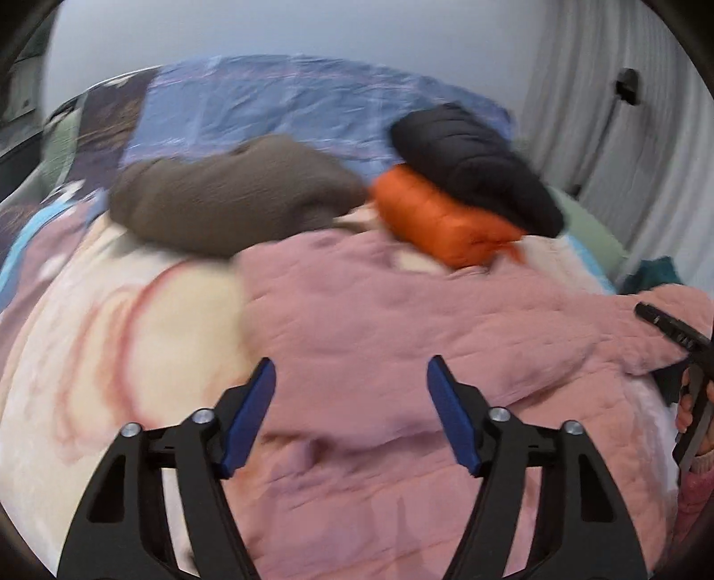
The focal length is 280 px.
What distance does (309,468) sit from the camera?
137 millimetres

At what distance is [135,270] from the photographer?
28.8 centimetres

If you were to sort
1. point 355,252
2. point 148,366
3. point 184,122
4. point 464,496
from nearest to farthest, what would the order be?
1. point 464,496
2. point 148,366
3. point 355,252
4. point 184,122

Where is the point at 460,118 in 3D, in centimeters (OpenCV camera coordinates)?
(20.7, -33.4, 43.6)

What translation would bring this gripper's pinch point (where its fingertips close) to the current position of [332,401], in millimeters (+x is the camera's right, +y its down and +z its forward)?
(-15, 40, 39)

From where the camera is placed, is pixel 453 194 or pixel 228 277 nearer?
pixel 228 277

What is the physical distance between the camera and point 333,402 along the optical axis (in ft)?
0.556

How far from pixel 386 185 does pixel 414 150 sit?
0.101m

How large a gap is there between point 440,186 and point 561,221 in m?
0.228

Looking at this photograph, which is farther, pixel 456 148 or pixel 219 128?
pixel 219 128

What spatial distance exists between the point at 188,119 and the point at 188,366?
913 mm

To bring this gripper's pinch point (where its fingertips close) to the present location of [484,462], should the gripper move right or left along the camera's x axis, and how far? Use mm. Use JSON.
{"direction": "right", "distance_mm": 36}

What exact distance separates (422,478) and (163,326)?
262mm

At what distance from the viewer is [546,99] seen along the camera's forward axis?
0.953 m

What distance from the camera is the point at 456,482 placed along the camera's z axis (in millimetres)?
153

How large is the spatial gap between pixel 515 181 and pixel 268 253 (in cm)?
34.5

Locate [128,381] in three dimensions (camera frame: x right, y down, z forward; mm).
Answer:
(-196, 81, 166)

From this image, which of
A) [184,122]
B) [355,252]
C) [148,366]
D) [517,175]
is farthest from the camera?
[184,122]

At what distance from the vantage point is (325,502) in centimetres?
12.6

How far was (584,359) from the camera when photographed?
247mm

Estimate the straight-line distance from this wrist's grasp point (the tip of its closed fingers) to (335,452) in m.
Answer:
0.073

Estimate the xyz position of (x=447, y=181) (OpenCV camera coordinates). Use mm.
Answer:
(139, -160, 375)

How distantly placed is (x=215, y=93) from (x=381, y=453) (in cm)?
108.7

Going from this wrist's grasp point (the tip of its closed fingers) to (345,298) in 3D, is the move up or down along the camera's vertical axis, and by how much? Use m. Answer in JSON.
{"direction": "up", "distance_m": 0.026}

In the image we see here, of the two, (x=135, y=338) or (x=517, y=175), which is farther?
(x=517, y=175)

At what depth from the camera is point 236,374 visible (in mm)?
204

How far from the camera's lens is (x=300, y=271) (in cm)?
24.4
